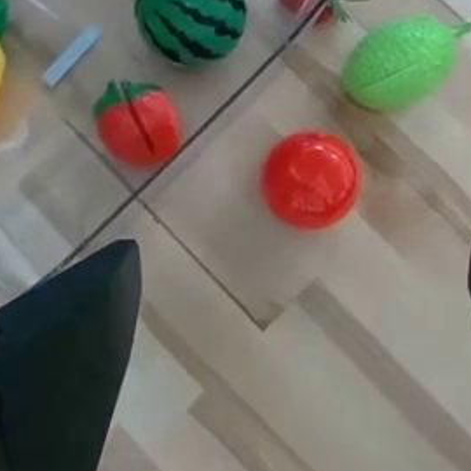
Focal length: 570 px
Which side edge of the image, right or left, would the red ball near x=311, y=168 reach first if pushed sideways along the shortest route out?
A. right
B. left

A

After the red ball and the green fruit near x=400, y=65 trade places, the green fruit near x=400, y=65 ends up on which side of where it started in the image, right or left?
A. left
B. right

A

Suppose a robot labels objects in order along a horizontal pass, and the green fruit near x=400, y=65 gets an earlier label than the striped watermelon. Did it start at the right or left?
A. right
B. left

A

